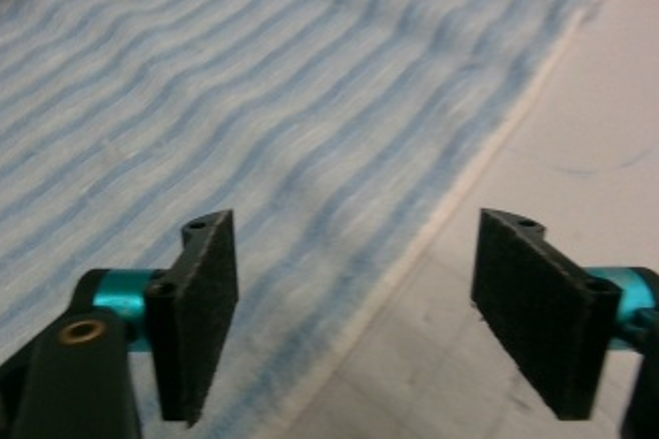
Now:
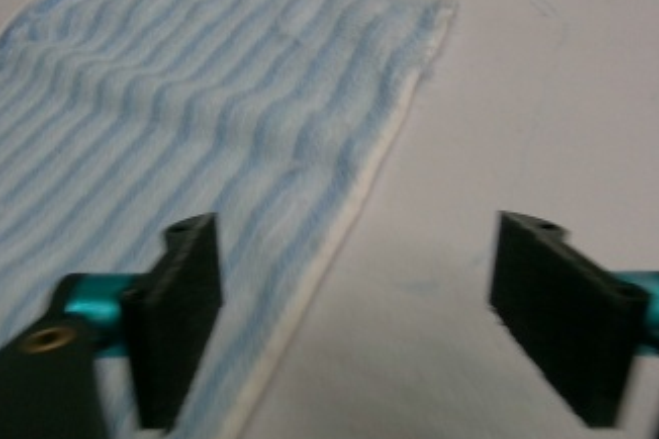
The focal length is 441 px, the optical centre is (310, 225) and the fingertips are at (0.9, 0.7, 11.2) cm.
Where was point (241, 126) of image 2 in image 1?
[425, 23]
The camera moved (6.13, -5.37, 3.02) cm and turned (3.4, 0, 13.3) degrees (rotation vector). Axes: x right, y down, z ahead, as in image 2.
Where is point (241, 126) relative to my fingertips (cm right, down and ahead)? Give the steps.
In image 1: (425, 23)
Lens distortion: small
Corrected for the turn = (425, 23) rotated by (-3.4, 0, -13.3) degrees = (377, 33)
Parallax in x = 377 - 241 = 136 px
Pixels from centre = 377 - 310 = 67 px
Depth = (focal length * move right - pixels from centre * move ahead) / parallax = (441 * 6.13 - 67 * 3.02) / 136 = (2703.33 - 202.34) / 136 = 2500.99 / 136 = 18.4 cm
Right of the camera = (x - centre x) * depth / focal length = (241 - 310) * 18.4 / 441 = -2.9 cm
Down from the camera = (y - centre y) * depth / focal length = (126 - 225) * 18.4 / 441 = -4.1 cm
From the fingertips = (right, down, depth) - fingertips = (-2.9, -4.1, 18.4) - (0.9, 0.7, 11.2) = (-3.8, -4.8, 7.2) cm
Would the fingertips close on that exact spot? no
